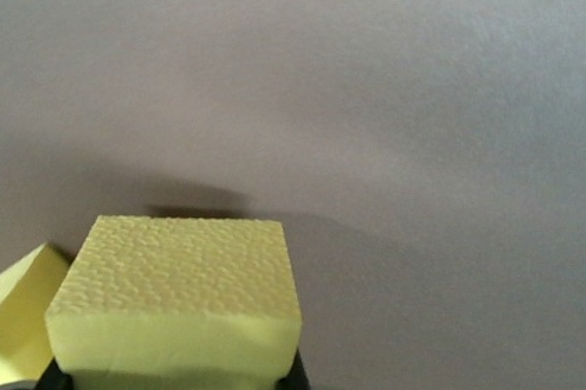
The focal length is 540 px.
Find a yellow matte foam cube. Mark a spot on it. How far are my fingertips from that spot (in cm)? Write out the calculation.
Where the fingertips would meet: at (181, 374), depth ≈ 16.4 cm
Yellow matte foam cube: at (172, 317), depth ≈ 12.2 cm
Ahead = object depth − fingertip depth = 12.2 − 16.4 = -4.2 cm
Right of the fingertips ≈ 0.1 cm
Down from the fingertips ≈ -2.9 cm
Total distance = √(ahead² + right² + down²) = √((-4.2)² + 0.1² + (-2.9)²) = 5.1 cm
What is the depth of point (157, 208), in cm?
20.1
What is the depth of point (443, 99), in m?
0.182
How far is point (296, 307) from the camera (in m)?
0.128
